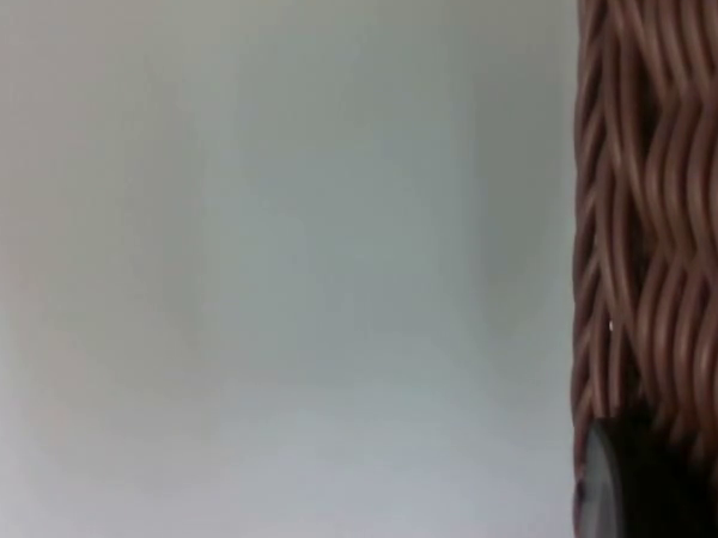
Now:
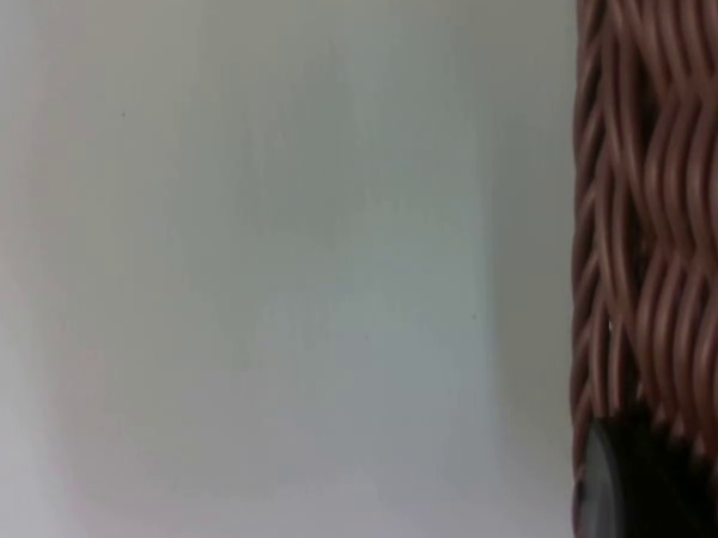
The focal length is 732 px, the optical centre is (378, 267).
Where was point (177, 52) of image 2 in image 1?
out of view
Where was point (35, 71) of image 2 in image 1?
out of view
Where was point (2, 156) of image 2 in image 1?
out of view
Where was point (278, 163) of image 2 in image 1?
out of view
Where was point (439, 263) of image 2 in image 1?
out of view
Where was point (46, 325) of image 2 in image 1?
out of view
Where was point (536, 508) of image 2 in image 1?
out of view
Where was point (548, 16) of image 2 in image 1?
[514, 443]
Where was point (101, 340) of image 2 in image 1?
out of view
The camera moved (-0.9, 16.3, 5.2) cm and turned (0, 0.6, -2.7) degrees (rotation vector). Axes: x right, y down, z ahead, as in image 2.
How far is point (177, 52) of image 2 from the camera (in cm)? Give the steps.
Match in image 1: out of view, so can't triangulate
Estimated depth ≈ 20.7 cm
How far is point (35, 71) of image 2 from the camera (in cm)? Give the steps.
Match in image 1: out of view, so can't triangulate
Estimated depth ≈ 19.3 cm
